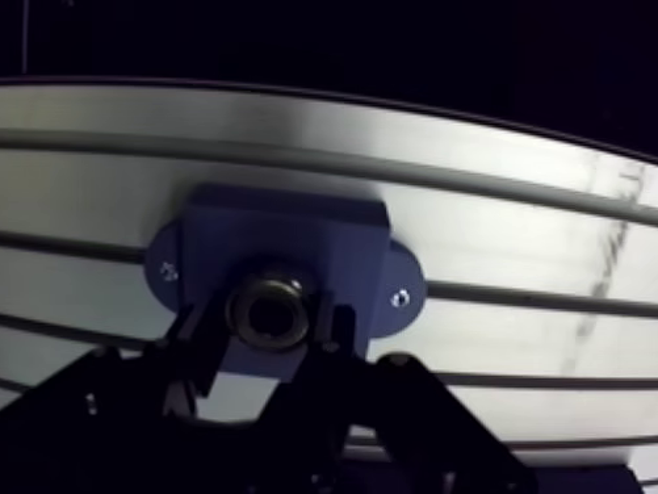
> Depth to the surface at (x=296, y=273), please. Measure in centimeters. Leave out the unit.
18.0
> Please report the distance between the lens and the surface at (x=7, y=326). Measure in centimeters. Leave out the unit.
23.4
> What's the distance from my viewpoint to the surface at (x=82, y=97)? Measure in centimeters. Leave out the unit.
18.1
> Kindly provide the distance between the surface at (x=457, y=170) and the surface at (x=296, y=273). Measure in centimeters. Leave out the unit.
7.5
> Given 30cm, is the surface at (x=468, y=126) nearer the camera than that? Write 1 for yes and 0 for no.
1
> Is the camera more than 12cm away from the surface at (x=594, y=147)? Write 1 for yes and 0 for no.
1
